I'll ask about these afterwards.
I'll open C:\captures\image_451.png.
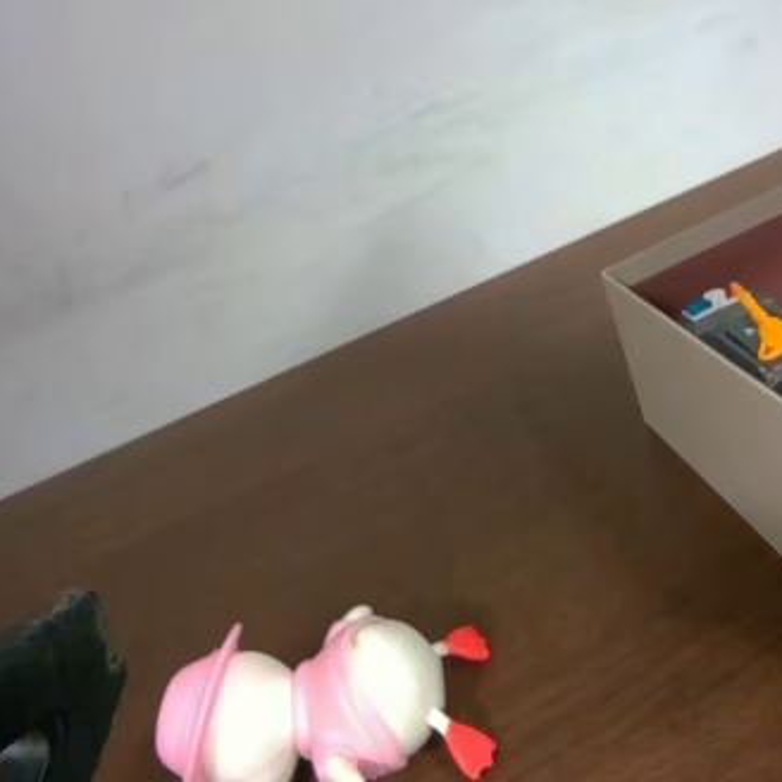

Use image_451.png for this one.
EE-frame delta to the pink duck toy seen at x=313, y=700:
Left: 6.5 centimeters, then down: 16.3 centimeters, then forward: 12.5 centimeters
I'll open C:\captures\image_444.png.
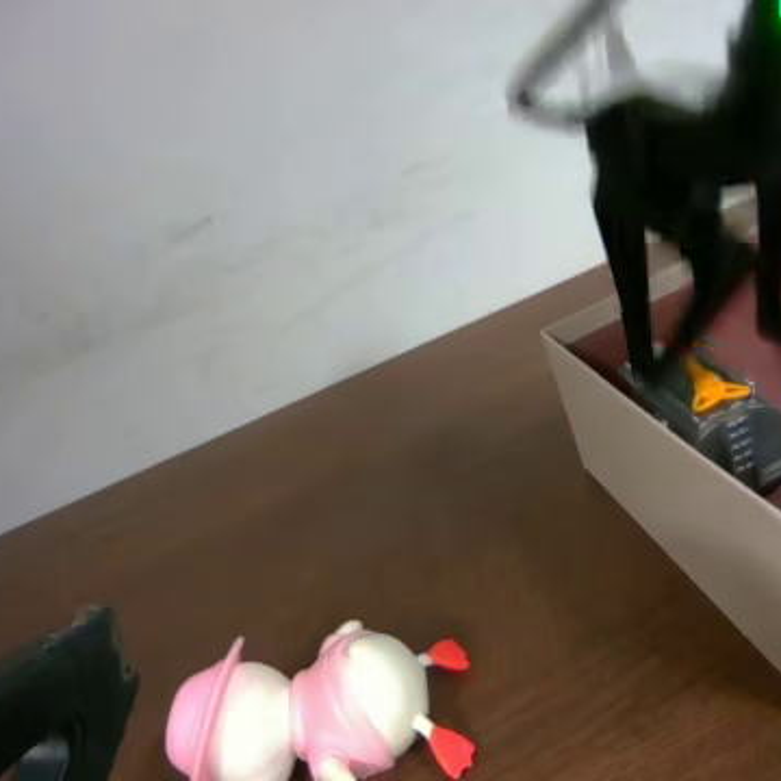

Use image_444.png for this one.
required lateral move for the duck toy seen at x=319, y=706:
Left
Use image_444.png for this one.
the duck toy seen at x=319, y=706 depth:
27.6 centimeters
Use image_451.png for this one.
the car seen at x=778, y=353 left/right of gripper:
Right
